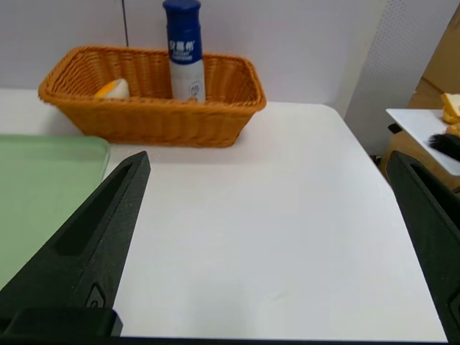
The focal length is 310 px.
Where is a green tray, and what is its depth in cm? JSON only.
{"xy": [3, 201], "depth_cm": 35.0}
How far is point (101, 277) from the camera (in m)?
0.082
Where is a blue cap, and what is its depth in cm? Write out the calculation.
Position in the image: (183, 15)
Edge pixels: (166, 15), (198, 15)
Size in the image = 198 - 166 = 32 px
Real size ~ 3.9 cm
Distance from the camera = focal length * real size / size in the image = 310 * 3.9 / 32 = 37.8 cm
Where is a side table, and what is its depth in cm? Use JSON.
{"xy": [415, 121], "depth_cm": 117.2}
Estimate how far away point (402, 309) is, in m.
0.307
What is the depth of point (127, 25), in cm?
50.2
